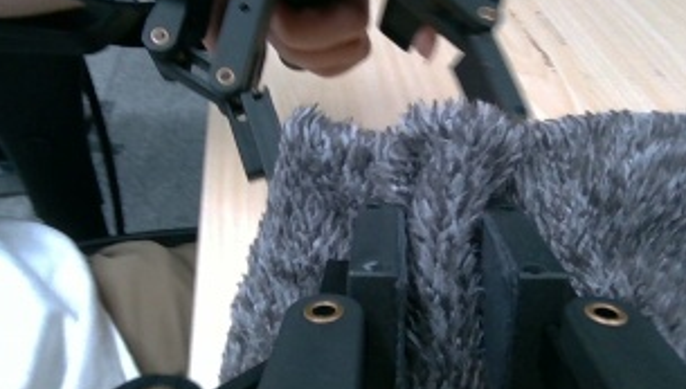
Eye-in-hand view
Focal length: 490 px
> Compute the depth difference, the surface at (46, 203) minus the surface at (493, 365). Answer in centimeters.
Roughly 42.9 cm
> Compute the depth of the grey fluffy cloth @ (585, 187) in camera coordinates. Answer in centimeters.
Roughly 9.4 cm
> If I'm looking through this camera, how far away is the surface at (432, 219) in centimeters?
Roughly 9.1 cm
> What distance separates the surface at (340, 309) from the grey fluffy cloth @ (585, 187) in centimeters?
Roughly 5.7 cm
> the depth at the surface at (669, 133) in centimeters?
Roughly 9.3 cm
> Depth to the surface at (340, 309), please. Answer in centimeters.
Roughly 7.0 cm
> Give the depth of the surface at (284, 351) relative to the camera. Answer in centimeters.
Roughly 6.2 cm
